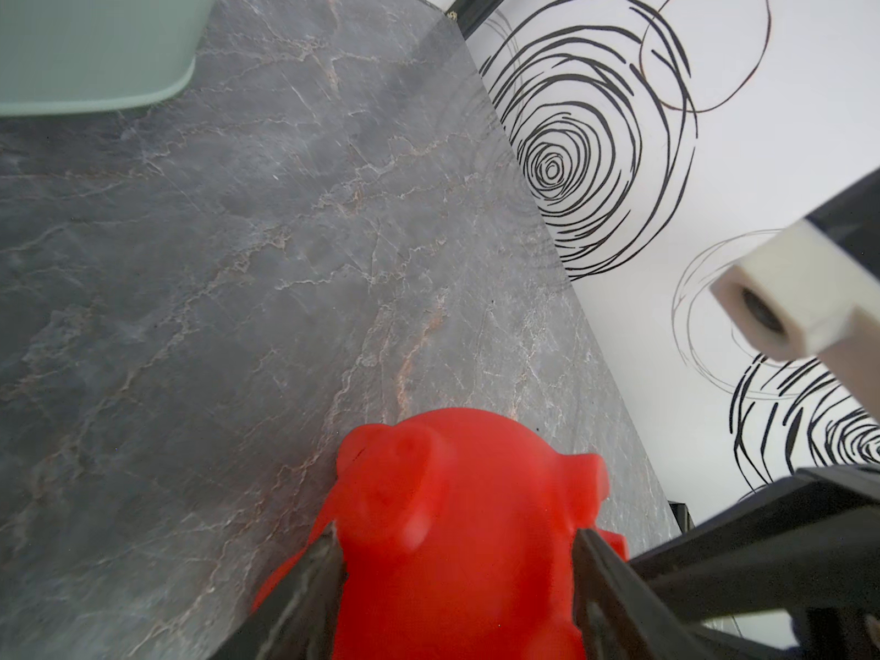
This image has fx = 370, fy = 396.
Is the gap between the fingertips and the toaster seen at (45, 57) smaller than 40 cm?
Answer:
Yes.
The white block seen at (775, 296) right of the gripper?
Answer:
Yes.
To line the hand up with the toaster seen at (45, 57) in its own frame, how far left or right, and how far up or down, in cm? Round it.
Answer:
Shift 11 cm to the left and 11 cm up.
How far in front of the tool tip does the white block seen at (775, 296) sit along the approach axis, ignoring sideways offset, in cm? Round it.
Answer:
Around 3 cm to go.
